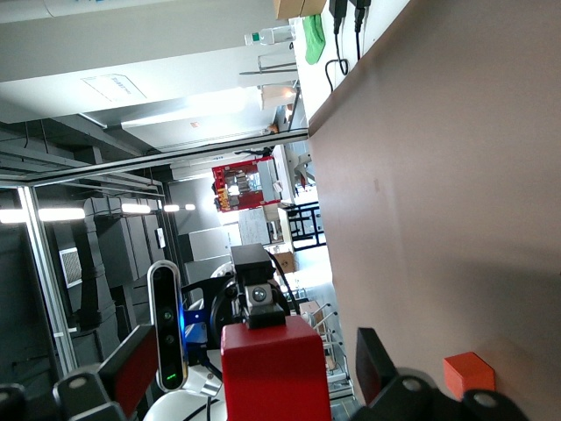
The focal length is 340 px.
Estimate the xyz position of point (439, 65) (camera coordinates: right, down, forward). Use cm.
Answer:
(22.1, -20.7, 47.4)

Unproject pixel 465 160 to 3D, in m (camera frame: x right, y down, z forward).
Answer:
(0.248, -0.069, 0.459)

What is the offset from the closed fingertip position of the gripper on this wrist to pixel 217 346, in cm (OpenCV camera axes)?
(-4.9, 6.5, 15.0)

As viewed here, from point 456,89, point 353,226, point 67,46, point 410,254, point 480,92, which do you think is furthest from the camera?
point 67,46

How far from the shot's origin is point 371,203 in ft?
2.804

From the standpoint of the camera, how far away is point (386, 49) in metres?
0.620

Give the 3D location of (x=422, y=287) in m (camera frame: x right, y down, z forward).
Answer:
(0.272, 0.146, 0.655)

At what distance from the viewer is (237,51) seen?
258.6 centimetres

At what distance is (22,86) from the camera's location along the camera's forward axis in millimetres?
2556

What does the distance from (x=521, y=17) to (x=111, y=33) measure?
2.834 metres

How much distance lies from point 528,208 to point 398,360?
0.627 m

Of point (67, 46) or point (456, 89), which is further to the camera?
point (67, 46)

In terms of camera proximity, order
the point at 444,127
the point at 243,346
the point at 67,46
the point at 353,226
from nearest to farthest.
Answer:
the point at 243,346 → the point at 444,127 → the point at 353,226 → the point at 67,46

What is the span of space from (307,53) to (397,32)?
0.597m

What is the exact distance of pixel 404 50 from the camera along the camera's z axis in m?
0.559

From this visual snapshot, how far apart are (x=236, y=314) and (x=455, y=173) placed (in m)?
0.377

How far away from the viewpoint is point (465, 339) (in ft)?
1.779

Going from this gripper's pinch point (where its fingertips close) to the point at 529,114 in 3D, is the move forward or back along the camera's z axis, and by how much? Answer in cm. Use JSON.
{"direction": "forward", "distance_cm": 18.2}

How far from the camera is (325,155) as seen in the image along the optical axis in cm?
121.2

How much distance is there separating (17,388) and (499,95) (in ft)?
1.529

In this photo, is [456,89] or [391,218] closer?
[456,89]

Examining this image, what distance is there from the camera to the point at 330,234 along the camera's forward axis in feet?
4.562

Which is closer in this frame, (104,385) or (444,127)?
(104,385)

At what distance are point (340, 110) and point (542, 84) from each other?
65.9 cm

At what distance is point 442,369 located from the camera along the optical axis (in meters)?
0.636

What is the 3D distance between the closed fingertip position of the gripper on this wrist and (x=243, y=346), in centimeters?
2.4

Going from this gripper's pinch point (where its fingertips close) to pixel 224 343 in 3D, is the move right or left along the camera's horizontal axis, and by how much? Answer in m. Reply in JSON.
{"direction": "left", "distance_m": 0.022}
